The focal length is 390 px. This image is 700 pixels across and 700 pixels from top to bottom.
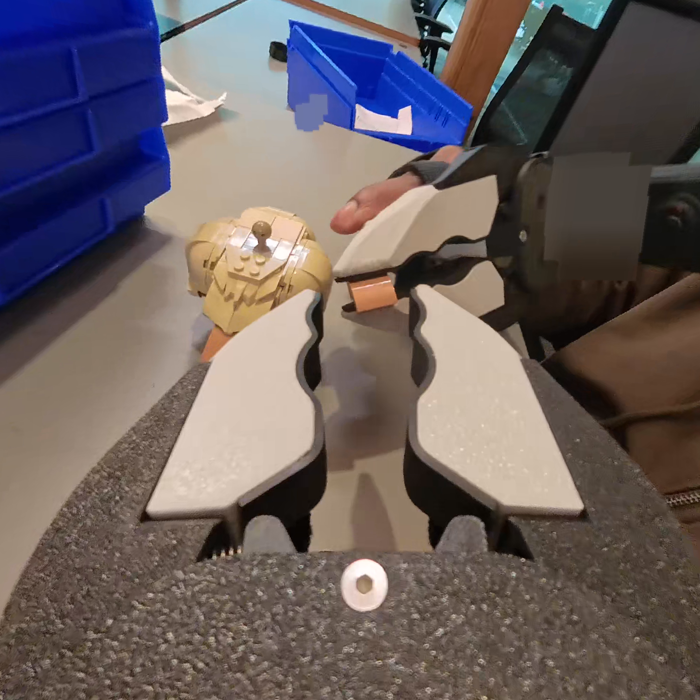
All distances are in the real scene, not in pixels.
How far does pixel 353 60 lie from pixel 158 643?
2.879ft

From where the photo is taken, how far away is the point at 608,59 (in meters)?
0.596

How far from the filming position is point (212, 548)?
6.4 centimetres

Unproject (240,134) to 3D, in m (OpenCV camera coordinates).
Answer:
(-0.122, -0.245, 0.425)

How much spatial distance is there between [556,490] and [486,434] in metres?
0.015

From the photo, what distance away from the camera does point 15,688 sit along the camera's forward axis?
1.96 inches

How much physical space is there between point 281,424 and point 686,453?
0.267 m

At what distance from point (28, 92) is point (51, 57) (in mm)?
19

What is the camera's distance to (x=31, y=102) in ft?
0.548

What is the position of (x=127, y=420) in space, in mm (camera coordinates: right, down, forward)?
(-111, 34, 205)

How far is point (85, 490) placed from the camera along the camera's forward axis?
7.0 centimetres

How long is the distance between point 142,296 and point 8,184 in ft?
0.300

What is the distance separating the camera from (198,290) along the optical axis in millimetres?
213

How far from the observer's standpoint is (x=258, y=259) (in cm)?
19.6

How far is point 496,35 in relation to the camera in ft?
4.124

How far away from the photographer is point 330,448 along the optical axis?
22.1 cm

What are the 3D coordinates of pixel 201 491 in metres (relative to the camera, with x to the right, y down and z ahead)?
(-0.024, 0.023, 0.068)
